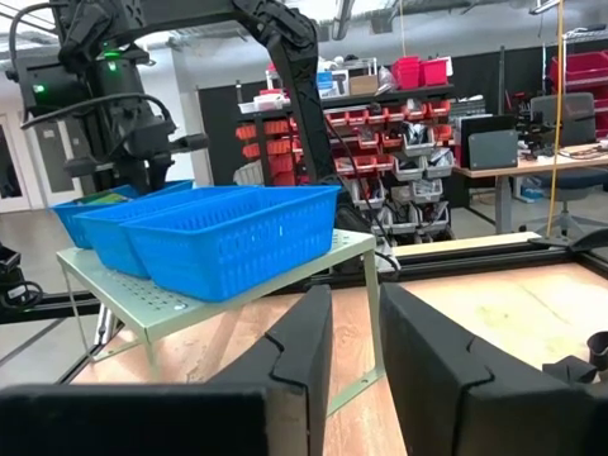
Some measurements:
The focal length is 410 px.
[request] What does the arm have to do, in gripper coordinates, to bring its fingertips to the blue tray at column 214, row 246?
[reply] Left: 0.074 m, down: 0.046 m, forward: 0.145 m
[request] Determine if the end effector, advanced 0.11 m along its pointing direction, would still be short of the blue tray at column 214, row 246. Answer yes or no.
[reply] Yes
